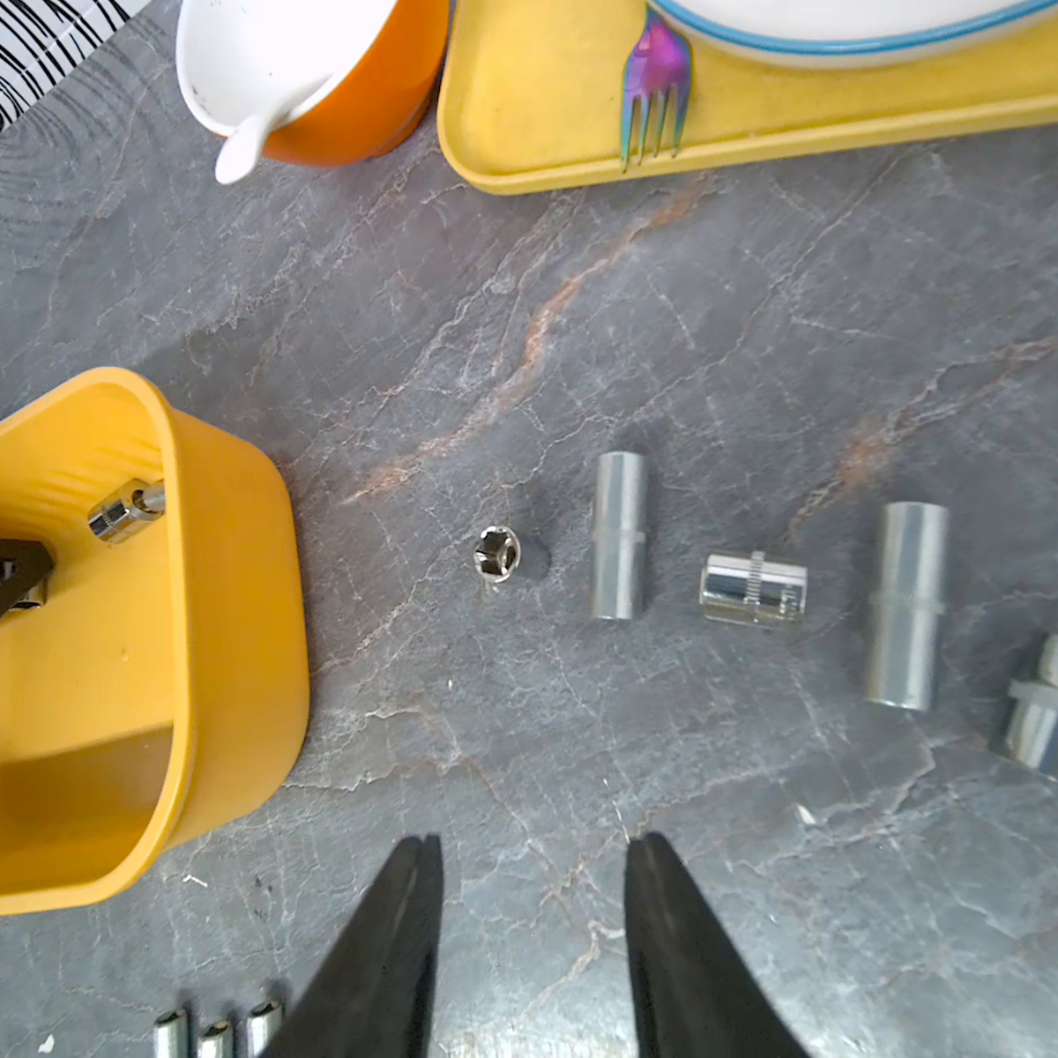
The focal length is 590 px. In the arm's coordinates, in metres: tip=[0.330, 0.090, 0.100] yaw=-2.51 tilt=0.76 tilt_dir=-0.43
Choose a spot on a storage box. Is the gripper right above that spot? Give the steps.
Storage box: pixel (241, 641)
Spot straight below the gripper: (662, 765)
Offset right in the picture ~ -0.128 m
Offset up in the picture ~ 0.033 m
Picture right, in the arm's axes = (cos(yaw), sin(yaw)) = (cos(-2.51), sin(-2.51)) = (-0.807, -0.590)
Picture up, in the arm's axes = (-sin(yaw), cos(yaw)) = (0.590, -0.807)
Move = offset right * picture right + offset up * picture up = -0.128 * (-0.807, -0.590) + 0.033 * (0.590, -0.807) = (0.123, 0.049) m
Goal = tip + move = (0.330, 0.090) + (0.123, 0.049) = (0.453, 0.139) m
Length of the move = sqrt(0.123**2 + 0.049**2) = 0.132 m
Lined up (within 0.02 m)? 0.132 >= 0.02, so no
